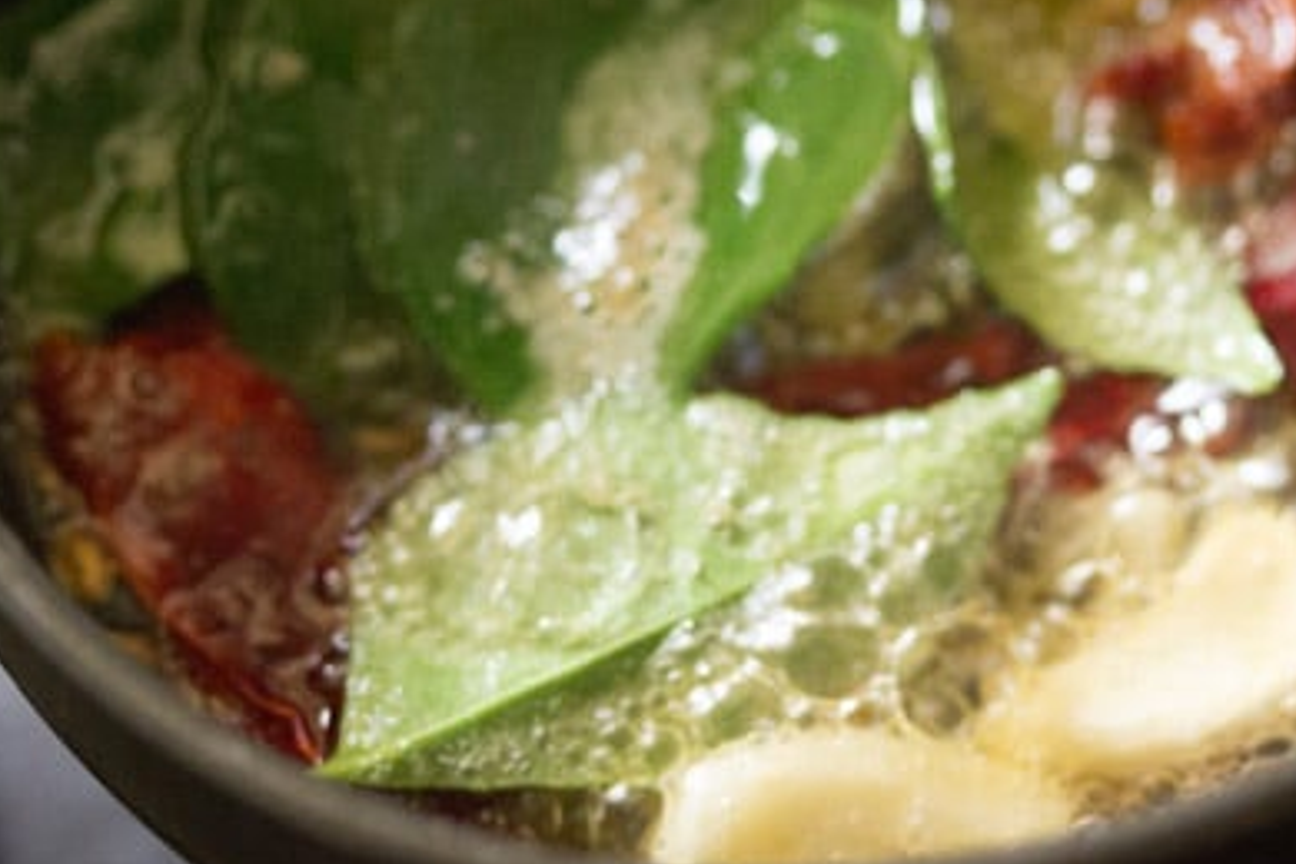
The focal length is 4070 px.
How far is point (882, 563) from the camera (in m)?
0.196
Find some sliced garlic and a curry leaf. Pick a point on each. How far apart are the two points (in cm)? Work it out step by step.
Sliced garlic: pixel (849, 802), depth ~ 18.4 cm
Curry leaf: pixel (626, 553), depth ~ 19.4 cm
Offset across the image ~ 1.5 cm
Depth offset = 19.4 - 18.4 = 1.0 cm
Distance = sqrt(offset across the image**2 + depth offset**2) = sqrt(1.5**2 + 1.0**2) = 1.8 cm
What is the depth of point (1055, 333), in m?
0.208
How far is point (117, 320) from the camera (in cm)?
20.8
